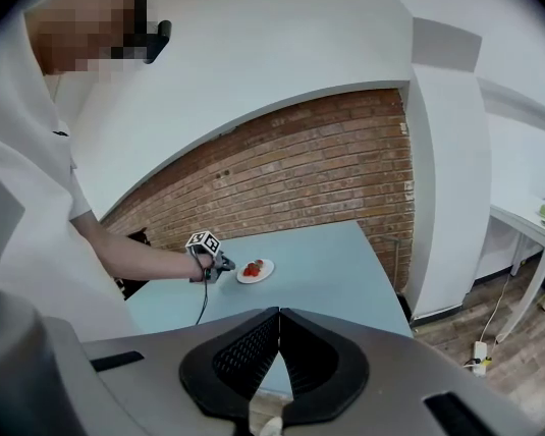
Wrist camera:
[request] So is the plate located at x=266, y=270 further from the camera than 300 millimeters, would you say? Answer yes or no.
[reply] Yes.
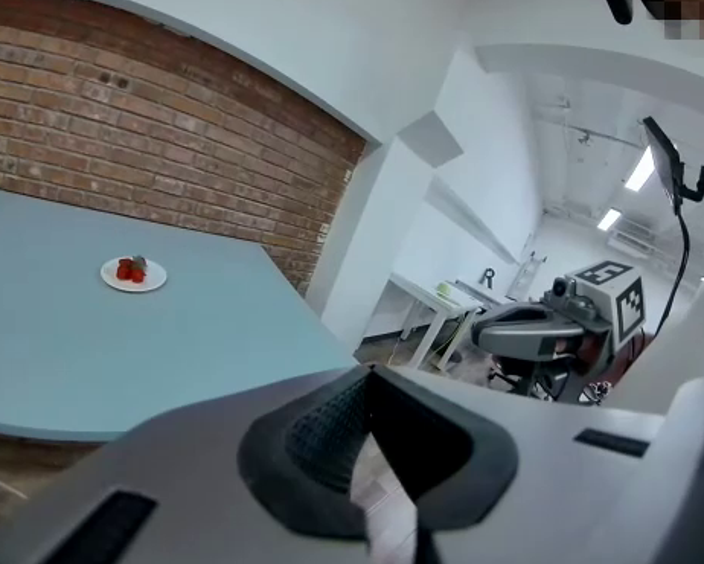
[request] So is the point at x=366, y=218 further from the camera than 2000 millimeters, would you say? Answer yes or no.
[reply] No.
